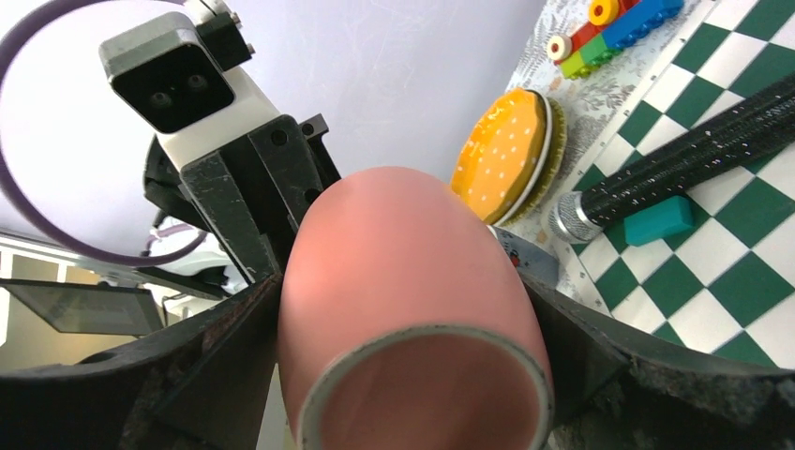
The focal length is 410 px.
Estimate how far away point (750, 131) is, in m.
0.254
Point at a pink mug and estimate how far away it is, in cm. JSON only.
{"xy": [415, 372], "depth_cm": 8.6}
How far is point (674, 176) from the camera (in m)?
0.299
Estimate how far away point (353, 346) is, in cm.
8.0
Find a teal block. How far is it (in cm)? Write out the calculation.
Pixel: (664, 219)
Endpoints: (652, 206), (663, 238)
Apparent size = sqrt((663 - 652)^2 + (238 - 206)^2) = 34 px
Actual size ≈ 2.6 cm
Depth = focal length * actual size / apparent size = 410 * 2.6 / 34 = 31.4 cm
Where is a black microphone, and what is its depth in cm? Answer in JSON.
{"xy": [749, 131], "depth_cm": 25.4}
